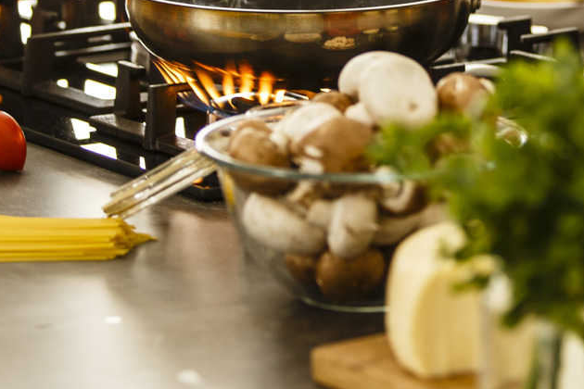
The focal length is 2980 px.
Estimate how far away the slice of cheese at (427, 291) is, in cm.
169.5
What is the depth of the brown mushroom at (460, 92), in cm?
179.7
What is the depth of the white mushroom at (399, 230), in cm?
176.7
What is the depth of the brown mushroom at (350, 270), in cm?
179.0
